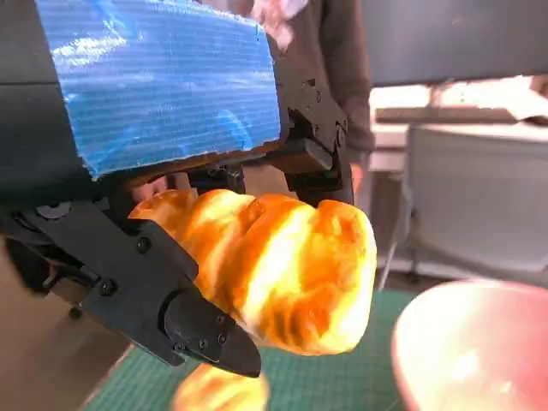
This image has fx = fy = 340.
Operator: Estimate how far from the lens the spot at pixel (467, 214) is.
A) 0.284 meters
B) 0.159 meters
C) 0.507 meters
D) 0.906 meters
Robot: D
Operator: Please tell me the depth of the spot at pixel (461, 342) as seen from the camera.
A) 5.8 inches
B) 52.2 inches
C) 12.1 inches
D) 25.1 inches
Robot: C
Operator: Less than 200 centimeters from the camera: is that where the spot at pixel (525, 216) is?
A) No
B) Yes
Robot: B
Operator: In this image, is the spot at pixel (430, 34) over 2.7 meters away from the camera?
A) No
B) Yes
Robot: A
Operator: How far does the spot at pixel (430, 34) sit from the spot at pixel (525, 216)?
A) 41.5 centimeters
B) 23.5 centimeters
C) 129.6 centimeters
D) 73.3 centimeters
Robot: D
